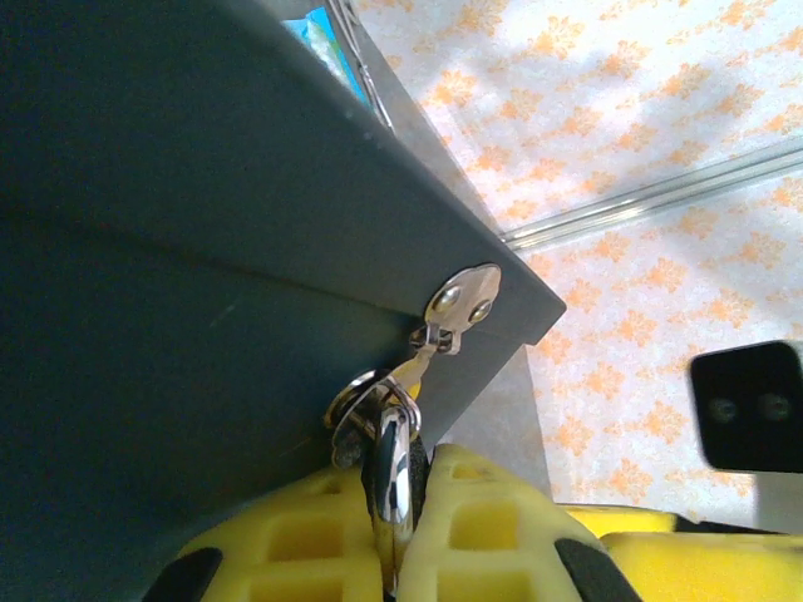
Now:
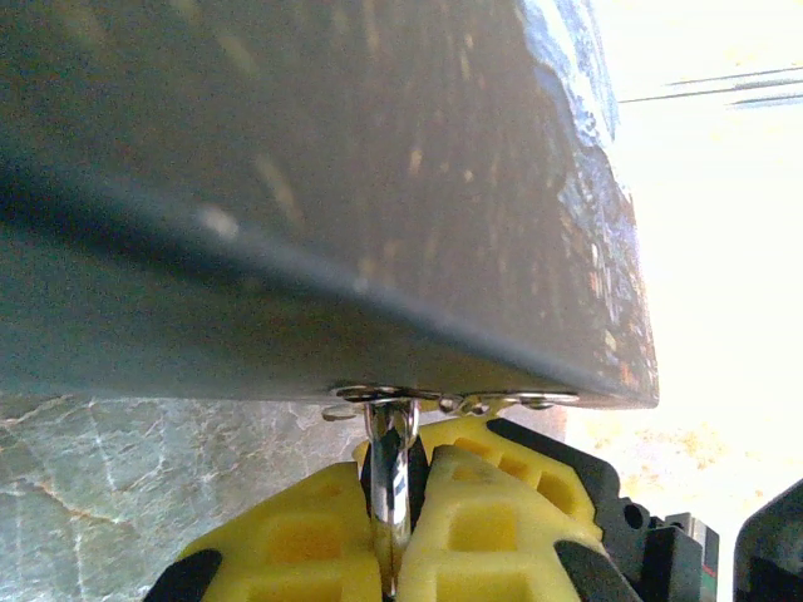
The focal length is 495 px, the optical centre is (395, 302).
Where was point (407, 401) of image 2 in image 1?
moved
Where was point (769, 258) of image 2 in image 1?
[687, 341]
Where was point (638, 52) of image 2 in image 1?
[518, 199]
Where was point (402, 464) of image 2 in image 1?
moved
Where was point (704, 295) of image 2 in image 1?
[645, 386]
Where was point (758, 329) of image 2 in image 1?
hidden
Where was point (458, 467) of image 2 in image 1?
moved
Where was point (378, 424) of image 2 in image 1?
moved
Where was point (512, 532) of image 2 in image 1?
on the gripper
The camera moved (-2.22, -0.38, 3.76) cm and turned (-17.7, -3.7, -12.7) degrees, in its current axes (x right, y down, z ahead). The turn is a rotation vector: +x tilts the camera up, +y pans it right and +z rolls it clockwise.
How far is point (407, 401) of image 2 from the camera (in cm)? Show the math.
In image 1: it moved, so can't triangulate
Depth ≈ 7.8 cm
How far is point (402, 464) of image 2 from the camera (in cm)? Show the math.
In image 1: it moved, so can't triangulate
Depth ≈ 7.2 cm
